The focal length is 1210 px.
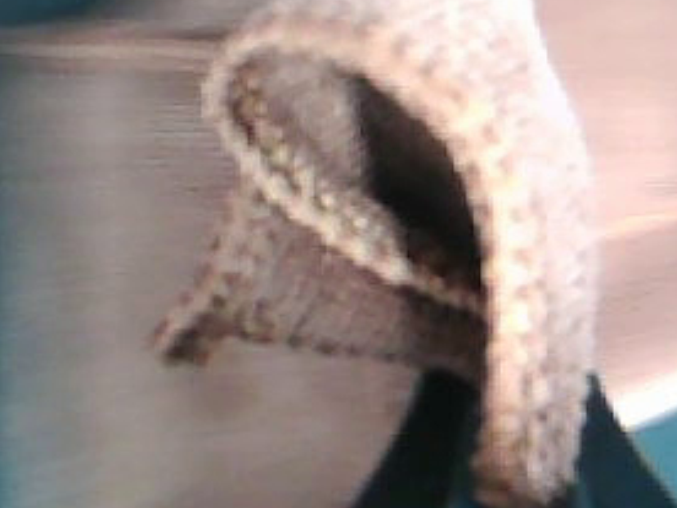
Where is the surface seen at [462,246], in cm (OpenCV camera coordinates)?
(1.1, -0.1, 11.2)

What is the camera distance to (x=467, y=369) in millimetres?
117

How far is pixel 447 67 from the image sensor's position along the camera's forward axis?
93 mm

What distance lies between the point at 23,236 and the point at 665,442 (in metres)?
0.16

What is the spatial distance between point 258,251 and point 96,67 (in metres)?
0.14

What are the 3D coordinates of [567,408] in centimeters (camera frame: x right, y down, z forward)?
(1.9, 1.3, 10.2)

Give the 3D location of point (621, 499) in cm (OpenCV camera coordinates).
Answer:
(2.1, 1.8, 9.1)

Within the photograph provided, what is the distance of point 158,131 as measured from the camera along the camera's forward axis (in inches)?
9.81

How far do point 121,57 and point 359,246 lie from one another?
149mm

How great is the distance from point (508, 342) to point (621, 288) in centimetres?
21.1

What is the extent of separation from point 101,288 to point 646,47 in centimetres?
14.3

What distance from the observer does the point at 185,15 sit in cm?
25.0

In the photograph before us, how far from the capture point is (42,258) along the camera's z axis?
24.2 cm

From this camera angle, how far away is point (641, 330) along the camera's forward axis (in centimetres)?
30.0

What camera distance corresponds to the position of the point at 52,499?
244 mm

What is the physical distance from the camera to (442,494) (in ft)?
0.31

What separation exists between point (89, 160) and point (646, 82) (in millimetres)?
136

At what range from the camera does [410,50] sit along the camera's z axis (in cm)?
9.3
